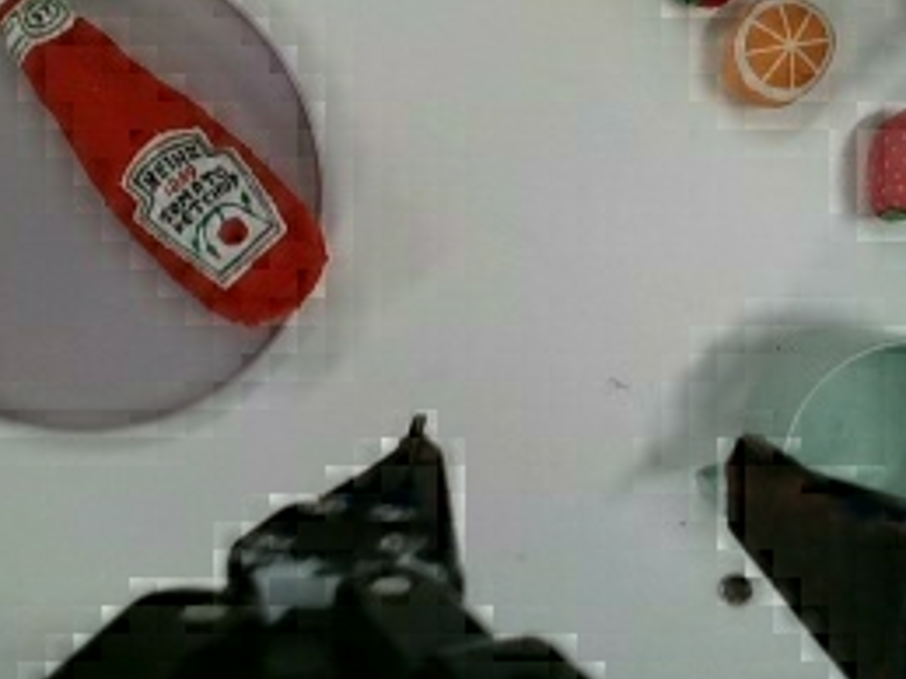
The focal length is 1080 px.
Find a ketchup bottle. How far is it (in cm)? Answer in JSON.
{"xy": [204, 204], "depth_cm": 48.6}
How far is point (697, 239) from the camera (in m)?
0.557
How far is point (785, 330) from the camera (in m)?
0.558
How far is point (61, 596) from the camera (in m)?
0.551
